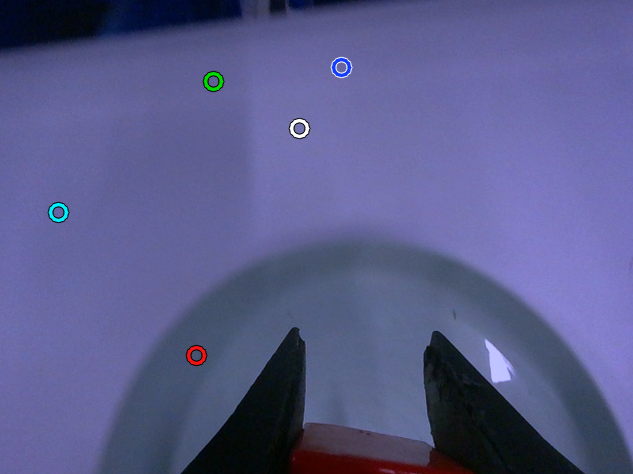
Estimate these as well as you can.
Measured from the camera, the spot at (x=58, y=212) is 8.3 inches away.
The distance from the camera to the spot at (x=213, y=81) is 9.4 inches.
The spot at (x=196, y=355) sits 6.6 inches from the camera.
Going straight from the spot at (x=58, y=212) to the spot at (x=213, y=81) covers 4.3 inches.
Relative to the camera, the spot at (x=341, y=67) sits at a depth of 9.3 inches.
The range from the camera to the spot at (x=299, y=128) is 8.6 inches.
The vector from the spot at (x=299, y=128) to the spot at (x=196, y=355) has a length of 4.9 inches.
